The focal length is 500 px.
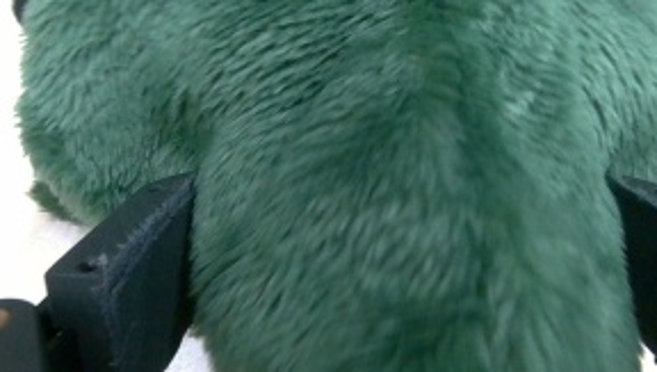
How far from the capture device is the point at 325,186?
68 mm

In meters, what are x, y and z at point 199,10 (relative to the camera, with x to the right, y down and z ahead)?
(-0.021, -0.029, 0.082)

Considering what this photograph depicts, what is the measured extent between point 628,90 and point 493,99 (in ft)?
0.085

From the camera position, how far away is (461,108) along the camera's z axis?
6.5 centimetres

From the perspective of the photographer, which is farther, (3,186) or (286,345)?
(3,186)

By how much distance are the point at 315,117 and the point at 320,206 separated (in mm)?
13

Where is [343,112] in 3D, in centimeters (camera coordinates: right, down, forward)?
(0.2, -1.0, 7.0)

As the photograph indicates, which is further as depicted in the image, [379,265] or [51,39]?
[51,39]

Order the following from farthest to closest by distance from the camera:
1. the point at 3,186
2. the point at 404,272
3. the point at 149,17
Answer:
the point at 3,186 → the point at 149,17 → the point at 404,272

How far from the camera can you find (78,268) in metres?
0.063

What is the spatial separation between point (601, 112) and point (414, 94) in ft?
0.100

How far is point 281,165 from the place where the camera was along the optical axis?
7.2cm

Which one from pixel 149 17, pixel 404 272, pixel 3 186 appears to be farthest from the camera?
pixel 3 186

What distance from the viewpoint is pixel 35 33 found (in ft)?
0.282

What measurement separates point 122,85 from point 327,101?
0.037m

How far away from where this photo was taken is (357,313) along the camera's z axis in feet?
0.201

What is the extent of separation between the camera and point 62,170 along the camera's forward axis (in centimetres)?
9.0

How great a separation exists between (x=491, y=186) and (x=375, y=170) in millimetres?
15

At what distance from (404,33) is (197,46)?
3.4 cm

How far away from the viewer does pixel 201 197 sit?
8.0 cm

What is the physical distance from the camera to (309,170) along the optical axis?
0.228 feet

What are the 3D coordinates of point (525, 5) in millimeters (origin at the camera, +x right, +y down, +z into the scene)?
(30, -27, 71)
